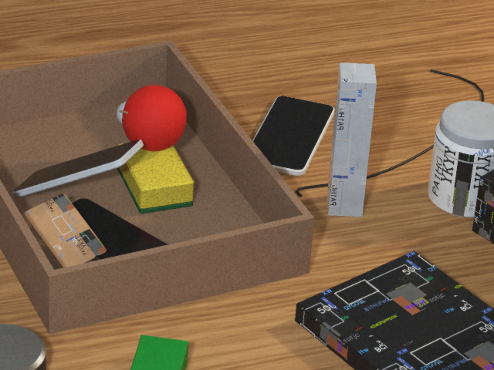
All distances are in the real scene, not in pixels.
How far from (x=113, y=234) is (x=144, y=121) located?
139 millimetres

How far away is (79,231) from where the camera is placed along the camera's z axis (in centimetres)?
208.0

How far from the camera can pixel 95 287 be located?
196.1 centimetres

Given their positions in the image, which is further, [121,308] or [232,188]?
[232,188]

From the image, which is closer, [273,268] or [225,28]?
[273,268]

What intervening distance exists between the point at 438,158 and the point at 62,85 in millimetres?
468

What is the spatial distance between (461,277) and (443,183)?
13.1 cm

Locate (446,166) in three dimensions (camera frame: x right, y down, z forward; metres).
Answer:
(0.226, -0.021, 2.153)

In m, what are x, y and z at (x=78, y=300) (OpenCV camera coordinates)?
(-0.174, 0.119, 1.961)

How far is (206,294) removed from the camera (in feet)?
6.667

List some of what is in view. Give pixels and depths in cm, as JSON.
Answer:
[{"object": "phone", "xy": [78, 168], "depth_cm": 212.0}, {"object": "sponge", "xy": [157, 180], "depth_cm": 214.6}]

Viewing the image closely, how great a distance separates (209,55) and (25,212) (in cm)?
46.7

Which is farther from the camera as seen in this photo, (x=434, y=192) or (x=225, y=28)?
(x=225, y=28)

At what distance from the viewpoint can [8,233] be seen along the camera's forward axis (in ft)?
6.694

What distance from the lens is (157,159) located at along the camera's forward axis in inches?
85.87

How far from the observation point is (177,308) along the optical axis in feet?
6.615

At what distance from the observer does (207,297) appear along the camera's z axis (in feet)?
6.674

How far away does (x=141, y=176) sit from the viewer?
84.68 inches
